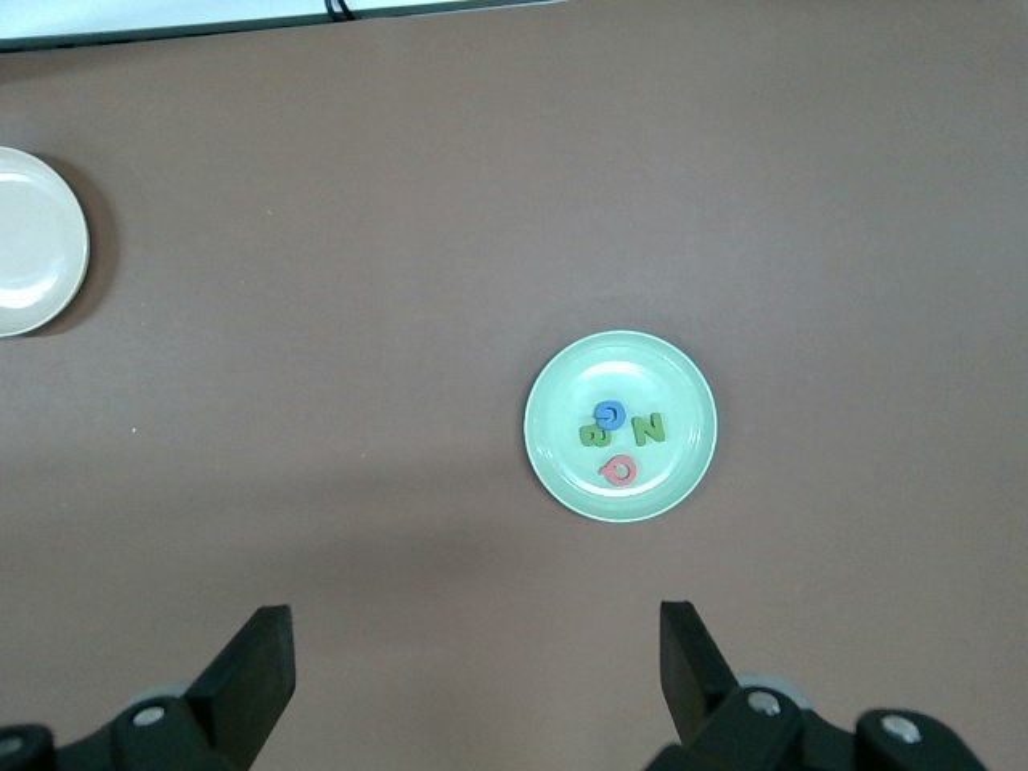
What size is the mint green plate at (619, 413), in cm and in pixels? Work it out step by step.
Physical span ≈ 19.7 cm
Edge pixels: (553, 358), (688, 494)
Apparent span = √((688 − 553)² + (494 − 358)²) = 192 px
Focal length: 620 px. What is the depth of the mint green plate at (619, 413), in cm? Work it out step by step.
Distance from the camera = focal length × physical span / apparent span = 620 × 19.7 / 192 = 63.6 cm
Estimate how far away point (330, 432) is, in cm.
67.3
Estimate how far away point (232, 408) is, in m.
0.68
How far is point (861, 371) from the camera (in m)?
0.66
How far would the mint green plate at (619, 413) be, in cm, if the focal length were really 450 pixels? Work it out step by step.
Distance from the camera = focal length × physical span / apparent span = 450 × 19.7 / 192 = 46.2 cm
